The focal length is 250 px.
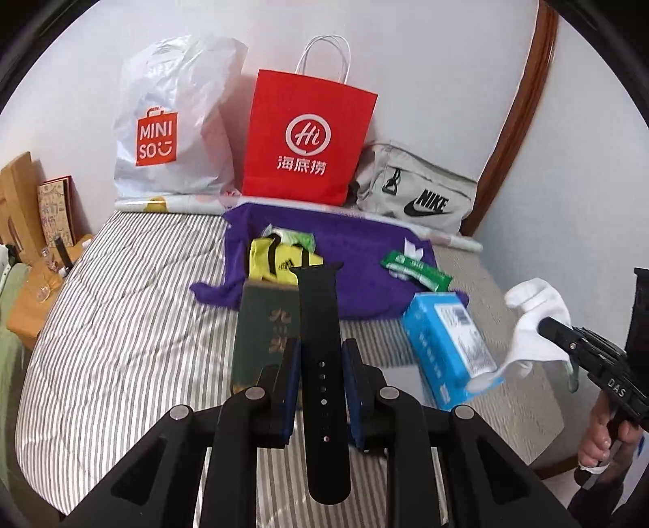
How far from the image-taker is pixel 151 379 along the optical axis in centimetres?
20.3

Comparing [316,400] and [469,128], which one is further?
[469,128]

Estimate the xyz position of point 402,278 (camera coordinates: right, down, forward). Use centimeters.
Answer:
(14.1, -0.6, 41.1)

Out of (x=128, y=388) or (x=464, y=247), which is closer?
(x=128, y=388)

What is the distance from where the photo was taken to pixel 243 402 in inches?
2.92

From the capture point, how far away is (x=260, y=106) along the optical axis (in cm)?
35.6

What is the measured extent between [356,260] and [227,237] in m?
0.21

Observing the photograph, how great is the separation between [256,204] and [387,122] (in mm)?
391

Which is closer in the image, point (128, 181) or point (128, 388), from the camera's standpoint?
point (128, 388)

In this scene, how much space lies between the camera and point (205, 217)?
1.358 feet

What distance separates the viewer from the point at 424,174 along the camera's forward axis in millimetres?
495

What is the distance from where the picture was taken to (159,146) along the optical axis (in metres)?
0.31

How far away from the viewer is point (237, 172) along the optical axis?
47.9 cm

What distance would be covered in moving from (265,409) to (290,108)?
46.0 centimetres

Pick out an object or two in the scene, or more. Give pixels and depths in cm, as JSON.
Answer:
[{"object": "green packet", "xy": [418, 270], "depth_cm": 39.8}, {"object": "striped bed", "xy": [134, 325], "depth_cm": 23.6}, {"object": "black watch strap", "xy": [323, 325], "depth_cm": 12.9}, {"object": "blue tissue box", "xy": [446, 345], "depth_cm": 26.3}, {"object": "dark green box", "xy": [264, 325], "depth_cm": 22.0}, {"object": "yellow pouch", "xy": [280, 264], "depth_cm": 32.3}]

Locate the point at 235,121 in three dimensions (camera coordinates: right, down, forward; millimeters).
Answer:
(-168, -319, 400)

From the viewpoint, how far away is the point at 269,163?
442 millimetres

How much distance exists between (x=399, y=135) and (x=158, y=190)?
56.9cm
